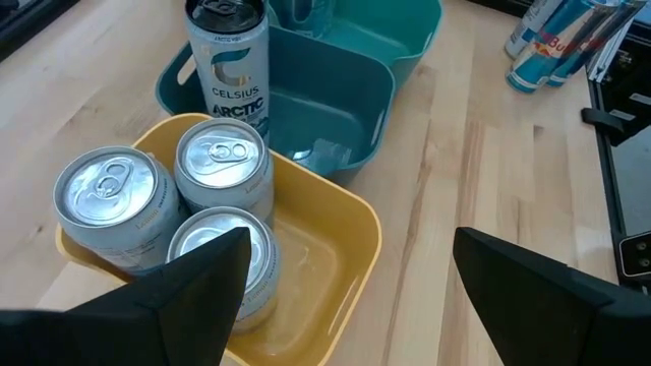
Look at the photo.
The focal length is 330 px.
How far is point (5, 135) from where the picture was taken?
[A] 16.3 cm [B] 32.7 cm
[B]
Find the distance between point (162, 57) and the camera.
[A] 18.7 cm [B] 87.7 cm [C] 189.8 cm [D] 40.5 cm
[D]
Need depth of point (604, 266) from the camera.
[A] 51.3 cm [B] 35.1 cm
[B]
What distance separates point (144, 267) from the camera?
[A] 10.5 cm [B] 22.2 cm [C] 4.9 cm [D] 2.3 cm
[B]
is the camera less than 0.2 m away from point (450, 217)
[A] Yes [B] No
[B]
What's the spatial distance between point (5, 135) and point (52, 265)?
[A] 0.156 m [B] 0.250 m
[A]
